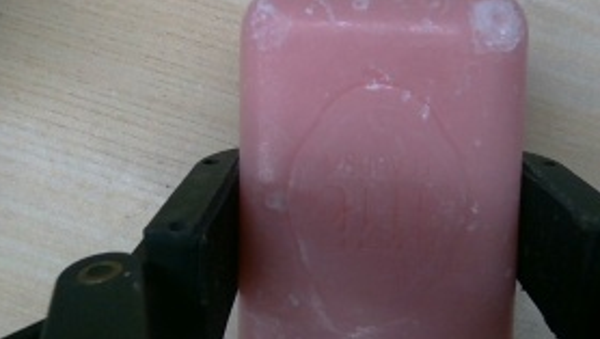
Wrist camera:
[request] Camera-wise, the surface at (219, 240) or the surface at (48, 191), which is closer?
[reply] The surface at (219, 240).
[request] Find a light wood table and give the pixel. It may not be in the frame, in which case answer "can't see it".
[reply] (39, 89)
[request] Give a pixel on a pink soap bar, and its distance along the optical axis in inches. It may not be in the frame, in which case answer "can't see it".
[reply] (385, 188), 3.1 in
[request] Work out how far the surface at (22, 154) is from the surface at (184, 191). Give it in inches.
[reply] 2.6 in.
